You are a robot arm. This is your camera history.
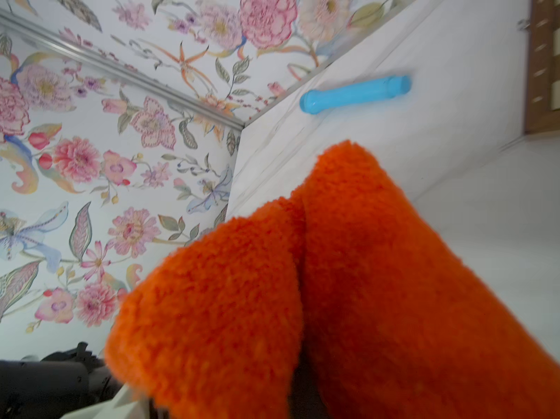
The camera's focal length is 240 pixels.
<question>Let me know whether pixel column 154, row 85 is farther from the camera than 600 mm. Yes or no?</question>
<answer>Yes.</answer>
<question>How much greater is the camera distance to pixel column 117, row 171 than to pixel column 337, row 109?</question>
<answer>About 246 mm.</answer>
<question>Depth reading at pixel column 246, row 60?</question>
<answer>About 627 mm.</answer>
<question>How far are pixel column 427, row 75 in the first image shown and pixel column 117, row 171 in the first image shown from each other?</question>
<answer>About 833 mm.</answer>
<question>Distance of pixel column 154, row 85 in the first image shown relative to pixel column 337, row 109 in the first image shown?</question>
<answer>About 655 mm.</answer>
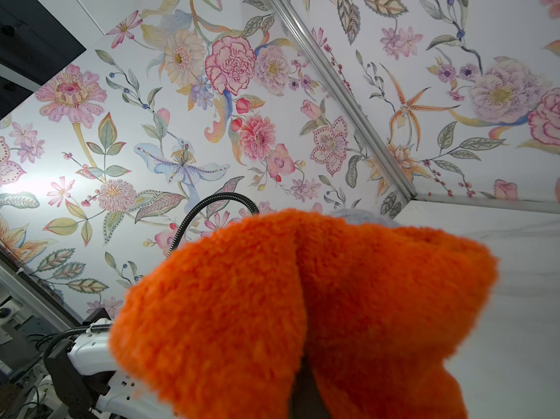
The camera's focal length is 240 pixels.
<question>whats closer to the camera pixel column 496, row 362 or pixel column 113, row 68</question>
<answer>Pixel column 496, row 362.</answer>
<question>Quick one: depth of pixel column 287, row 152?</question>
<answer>About 763 mm.</answer>
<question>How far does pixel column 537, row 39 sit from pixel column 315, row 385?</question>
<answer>About 573 mm.</answer>
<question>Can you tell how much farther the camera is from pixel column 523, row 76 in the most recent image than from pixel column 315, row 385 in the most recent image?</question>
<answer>About 353 mm.</answer>
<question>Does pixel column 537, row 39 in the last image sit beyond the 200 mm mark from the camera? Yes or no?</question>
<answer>Yes.</answer>
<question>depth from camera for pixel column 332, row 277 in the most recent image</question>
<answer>About 74 mm.</answer>
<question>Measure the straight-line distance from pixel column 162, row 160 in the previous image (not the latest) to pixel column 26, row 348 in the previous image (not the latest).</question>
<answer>About 614 mm.</answer>
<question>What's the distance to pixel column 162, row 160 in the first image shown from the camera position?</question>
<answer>About 801 mm.</answer>
